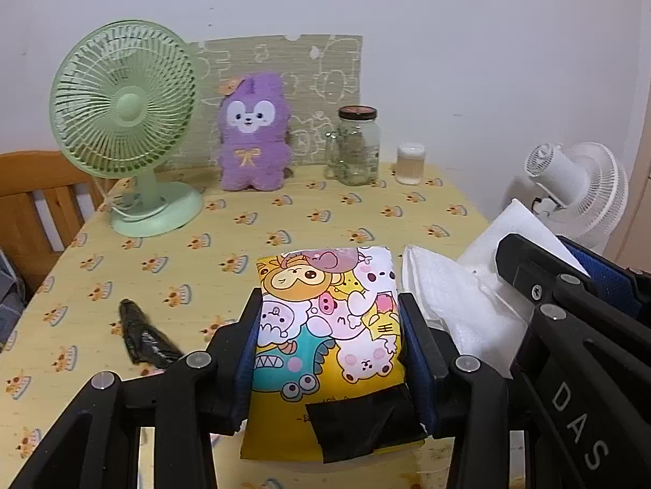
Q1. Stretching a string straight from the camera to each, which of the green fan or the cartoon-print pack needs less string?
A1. the cartoon-print pack

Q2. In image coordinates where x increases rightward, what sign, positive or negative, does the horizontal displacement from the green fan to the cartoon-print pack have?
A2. positive

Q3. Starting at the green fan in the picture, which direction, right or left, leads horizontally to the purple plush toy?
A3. right

